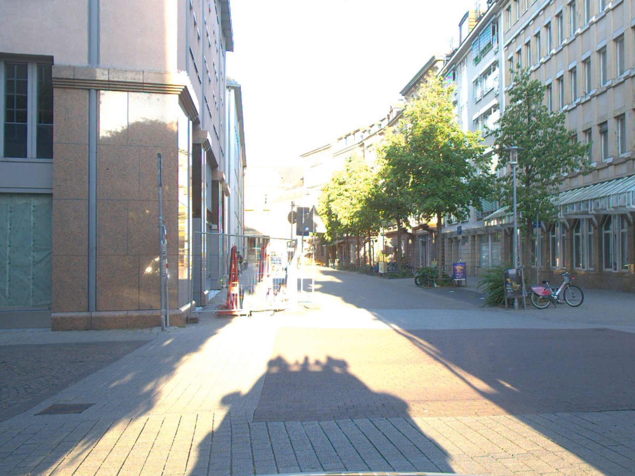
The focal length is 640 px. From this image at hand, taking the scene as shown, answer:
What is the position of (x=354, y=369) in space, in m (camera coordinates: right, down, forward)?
(0.53, 1.77, 9.06)

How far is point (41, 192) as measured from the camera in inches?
562

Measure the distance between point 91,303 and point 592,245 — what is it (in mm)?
22467

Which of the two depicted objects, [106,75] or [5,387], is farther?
[106,75]

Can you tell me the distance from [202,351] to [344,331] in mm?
3518

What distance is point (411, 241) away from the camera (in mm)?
66622

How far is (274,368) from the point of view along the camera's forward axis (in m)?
9.24

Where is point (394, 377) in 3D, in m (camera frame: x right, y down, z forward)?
(1.01, 1.75, 8.40)

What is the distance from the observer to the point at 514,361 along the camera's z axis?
9506mm

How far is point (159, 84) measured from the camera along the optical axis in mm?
14361

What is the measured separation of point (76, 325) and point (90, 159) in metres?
3.44

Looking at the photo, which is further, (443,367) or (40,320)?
(40,320)

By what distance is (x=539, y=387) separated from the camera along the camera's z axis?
7587 millimetres

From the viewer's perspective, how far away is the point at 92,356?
10638mm

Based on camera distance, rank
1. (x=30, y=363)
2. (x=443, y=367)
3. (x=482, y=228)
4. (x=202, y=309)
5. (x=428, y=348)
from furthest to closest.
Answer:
(x=482, y=228)
(x=202, y=309)
(x=428, y=348)
(x=30, y=363)
(x=443, y=367)

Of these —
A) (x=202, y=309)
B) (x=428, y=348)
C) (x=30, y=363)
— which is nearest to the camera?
(x=30, y=363)

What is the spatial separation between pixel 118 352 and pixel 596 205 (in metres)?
19.3

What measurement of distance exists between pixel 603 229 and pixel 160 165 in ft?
66.2

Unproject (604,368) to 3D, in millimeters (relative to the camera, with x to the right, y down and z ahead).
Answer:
(3962, 1716, 8714)

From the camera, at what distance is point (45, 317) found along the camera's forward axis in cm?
1432

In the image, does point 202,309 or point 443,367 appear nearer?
point 443,367

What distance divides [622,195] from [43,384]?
20.0m

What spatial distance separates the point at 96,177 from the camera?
46.6 ft
